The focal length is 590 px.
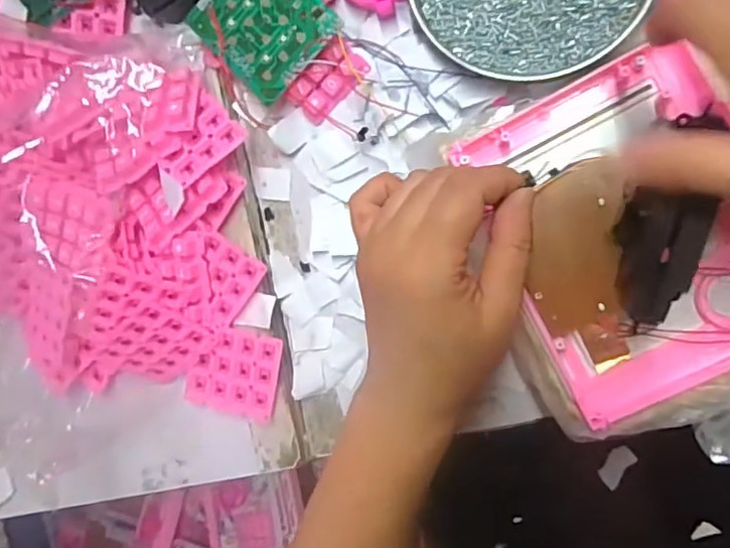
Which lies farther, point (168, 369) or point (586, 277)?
point (168, 369)

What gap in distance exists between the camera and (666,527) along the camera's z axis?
390mm

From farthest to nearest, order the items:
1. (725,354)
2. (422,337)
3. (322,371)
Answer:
(322,371), (725,354), (422,337)

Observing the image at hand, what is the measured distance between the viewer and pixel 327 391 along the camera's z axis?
376 mm

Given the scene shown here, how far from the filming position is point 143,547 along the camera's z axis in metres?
0.984

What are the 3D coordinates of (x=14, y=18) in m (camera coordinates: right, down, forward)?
(-0.224, -0.164, 0.381)

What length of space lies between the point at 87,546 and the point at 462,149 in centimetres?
108.7

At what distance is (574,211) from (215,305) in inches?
8.65

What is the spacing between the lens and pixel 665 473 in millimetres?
397

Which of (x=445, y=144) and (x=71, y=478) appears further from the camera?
(x=71, y=478)

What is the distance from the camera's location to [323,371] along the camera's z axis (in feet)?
1.224

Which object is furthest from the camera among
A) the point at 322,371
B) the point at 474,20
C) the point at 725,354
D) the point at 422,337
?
the point at 322,371

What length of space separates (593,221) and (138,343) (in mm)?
271

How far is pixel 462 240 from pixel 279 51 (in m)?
0.181

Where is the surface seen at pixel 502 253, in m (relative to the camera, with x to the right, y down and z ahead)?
(0.062, -0.010, 0.260)

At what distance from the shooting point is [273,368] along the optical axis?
0.363 metres

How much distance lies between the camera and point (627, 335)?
299mm

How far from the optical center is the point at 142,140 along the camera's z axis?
1.134 ft

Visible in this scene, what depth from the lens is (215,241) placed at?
36.2cm

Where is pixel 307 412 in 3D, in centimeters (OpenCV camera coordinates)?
(-3.6, 8.7, 38.2)

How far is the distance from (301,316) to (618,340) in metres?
0.191

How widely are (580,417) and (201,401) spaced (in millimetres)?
228
